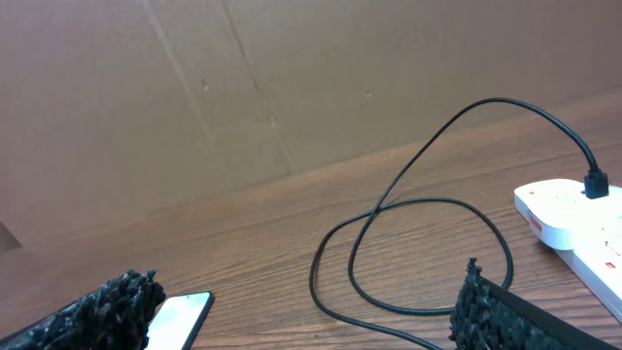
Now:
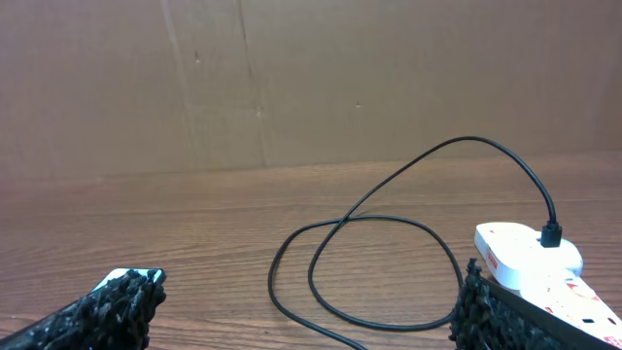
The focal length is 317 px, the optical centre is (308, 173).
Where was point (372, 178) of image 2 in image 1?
[398, 163]
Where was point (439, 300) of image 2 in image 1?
[487, 275]
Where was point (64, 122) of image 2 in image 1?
[102, 172]
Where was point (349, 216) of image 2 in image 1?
[380, 206]
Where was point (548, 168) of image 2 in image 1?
[587, 112]
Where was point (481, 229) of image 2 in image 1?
[520, 193]
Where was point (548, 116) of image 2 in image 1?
[575, 57]
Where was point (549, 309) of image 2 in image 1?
[611, 266]
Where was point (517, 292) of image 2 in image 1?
[569, 253]
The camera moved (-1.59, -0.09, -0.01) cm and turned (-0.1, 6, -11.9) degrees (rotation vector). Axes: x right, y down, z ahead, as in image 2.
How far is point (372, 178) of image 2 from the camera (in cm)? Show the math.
Same point in image 1: (398, 163)
Lens distortion: small
Corrected for the turn = (398, 163) rotated by (0.1, -6, 11.9) degrees = (363, 178)
Shift in x = 363 - 372 = -9 px, too small to triangulate
Estimated depth ≈ 56.2 cm
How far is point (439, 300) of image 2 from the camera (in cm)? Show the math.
Same point in image 1: (487, 275)
Lens distortion: small
Corrected for the turn = (487, 275) rotated by (0.1, -6, 11.9) degrees = (423, 299)
Shift in x = 423 - 439 = -16 px
Pixels from centre = 423 - 308 = 115 px
Depth = (focal length · move right - pixels from centre · move ahead) / shift = (317 · (-1.59) - 115 · (-0.01)) / (-16) = (-504.03 - (-1.15)) / (-16) = -502.88 / (-16) = 31.4 cm
